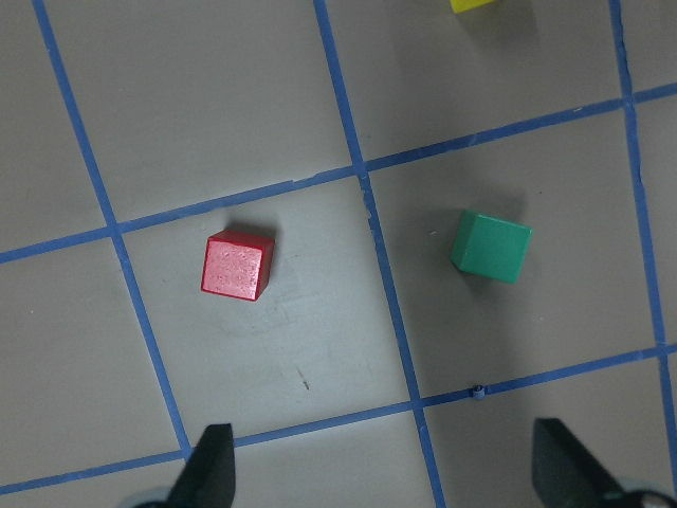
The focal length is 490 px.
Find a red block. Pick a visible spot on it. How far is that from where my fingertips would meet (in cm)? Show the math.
Where the fingertips would meet: pixel (379, 432), depth ≈ 16.0 cm
Red block: pixel (238, 258), depth ≈ 41.1 cm
Ahead = object depth - fingertip depth = 41.1 - 16.0 = 25.1 cm
Right of the fingertips ≈ -9.9 cm
Down from the fingertips ≈ -5.5 cm
Distance = √(ahead² + right² + down²) = √(25.1² + (-9.9)² + (-5.5)²) = 27.5 cm
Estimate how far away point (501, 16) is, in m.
0.415
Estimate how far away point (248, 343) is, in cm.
47.6
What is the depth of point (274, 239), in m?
0.456
